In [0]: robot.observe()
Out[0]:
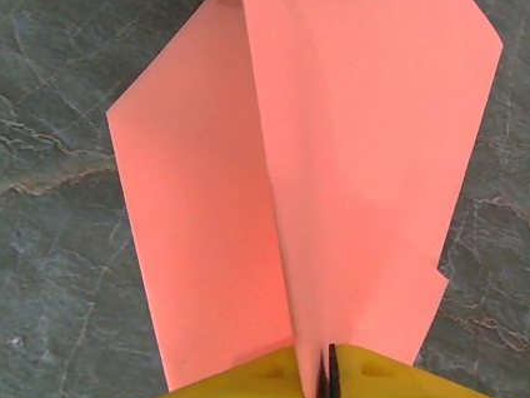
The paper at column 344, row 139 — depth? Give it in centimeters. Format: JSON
{"answer_cm": 13.7}

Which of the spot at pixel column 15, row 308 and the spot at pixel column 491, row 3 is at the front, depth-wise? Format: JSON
{"answer": "spot at pixel column 15, row 308"}

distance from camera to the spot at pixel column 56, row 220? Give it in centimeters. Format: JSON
{"answer_cm": 12.2}

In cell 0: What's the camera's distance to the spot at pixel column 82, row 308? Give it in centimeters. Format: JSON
{"answer_cm": 11.4}

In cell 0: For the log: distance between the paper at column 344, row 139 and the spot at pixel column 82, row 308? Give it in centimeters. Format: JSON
{"answer_cm": 7.8}

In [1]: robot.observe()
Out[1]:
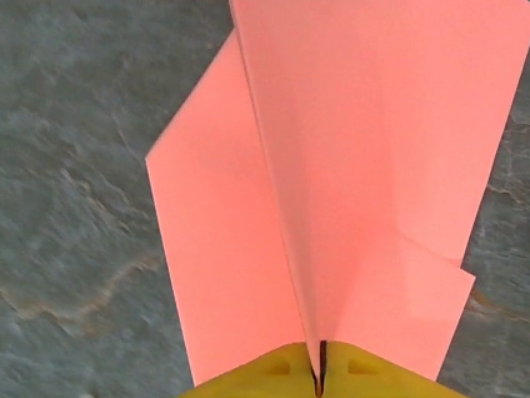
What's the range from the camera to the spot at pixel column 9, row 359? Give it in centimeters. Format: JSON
{"answer_cm": 13.5}

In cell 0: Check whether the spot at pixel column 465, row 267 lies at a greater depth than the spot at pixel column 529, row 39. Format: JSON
{"answer": false}

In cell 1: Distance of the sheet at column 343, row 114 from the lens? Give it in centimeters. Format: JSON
{"answer_cm": 14.1}

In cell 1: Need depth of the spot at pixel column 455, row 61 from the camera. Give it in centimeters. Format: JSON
{"answer_cm": 14.3}

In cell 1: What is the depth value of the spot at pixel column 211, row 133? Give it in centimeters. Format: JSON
{"answer_cm": 15.2}

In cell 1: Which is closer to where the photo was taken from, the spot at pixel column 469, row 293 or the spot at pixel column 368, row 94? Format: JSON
{"answer": "spot at pixel column 469, row 293"}

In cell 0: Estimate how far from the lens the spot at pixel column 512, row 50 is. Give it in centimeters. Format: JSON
{"answer_cm": 16.6}

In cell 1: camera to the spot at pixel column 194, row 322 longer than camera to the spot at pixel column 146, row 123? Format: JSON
{"answer": false}

